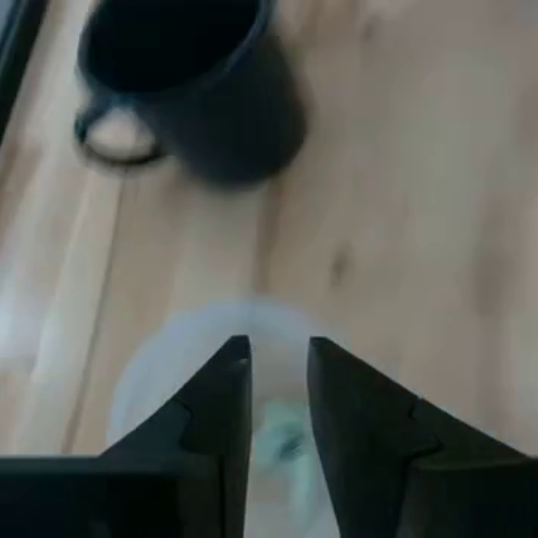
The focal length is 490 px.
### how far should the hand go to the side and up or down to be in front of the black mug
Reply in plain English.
In the wrist camera view, aligning the jaws with the black mug takes a move of 4.0 cm to the left and 7.4 cm up.

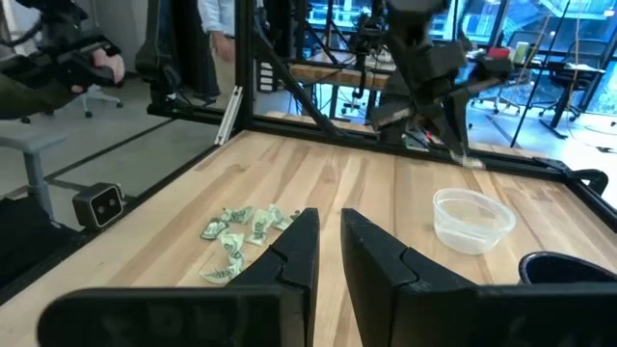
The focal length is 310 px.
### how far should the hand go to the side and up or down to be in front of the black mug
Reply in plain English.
In the wrist camera view, aligning the jaws with the black mug takes a move of 21.4 cm to the right and 13.0 cm down.

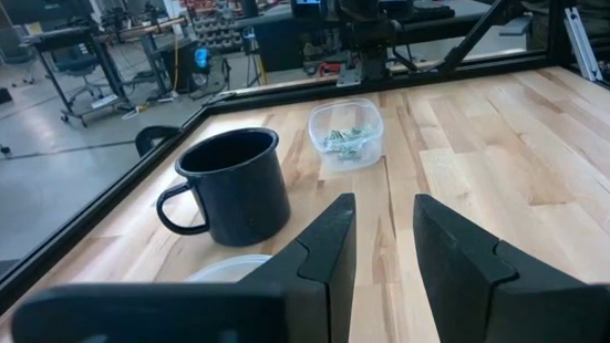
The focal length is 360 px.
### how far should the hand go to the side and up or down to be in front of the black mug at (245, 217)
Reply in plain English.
In the wrist camera view, aligning the jaws with the black mug takes a move of 9.7 cm to the left and 9.5 cm down.

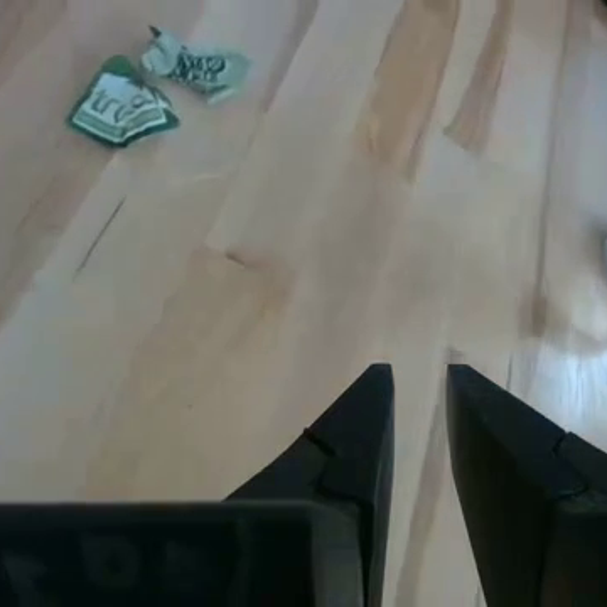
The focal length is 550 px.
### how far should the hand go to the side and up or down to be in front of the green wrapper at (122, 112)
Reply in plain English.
In the wrist camera view, aligning the jaws with the green wrapper at (122, 112) takes a move of 11.3 cm to the left and 5.0 cm up.

